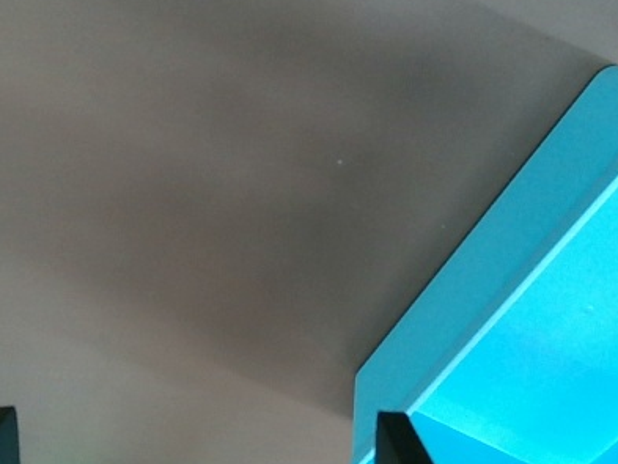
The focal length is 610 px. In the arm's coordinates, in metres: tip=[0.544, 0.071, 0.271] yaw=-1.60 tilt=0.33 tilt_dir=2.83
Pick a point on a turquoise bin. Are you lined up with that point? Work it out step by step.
Turquoise bin: at (562, 367)
Where the gripper would land: (260, 124)
Error right in the image ≈ 0.239 m
Error up in the image ≈ -0.191 m
Image right, in the arm's axes = (cos(yaw), sin(yaw)) = (cos(-1.60), sin(-1.60)) = (-0.029, -1.000)
Image up, in the arm's axes = (-sin(yaw), cos(yaw)) = (1.000, -0.029)
Move = error right × image right + error up × image up = 0.239 × (-0.029, -1.000) + (-0.191) × (1.000, -0.029) = (-0.198, -0.233) m
Goal = tip + move = (0.544, 0.071) + (-0.198, -0.233) = (0.346, -0.162) m
Length of the move = √((-0.198)² + (-0.233)²) = 0.306 m
Lined up (within 0.02 m)? 0.306 ≥ 0.02, so no
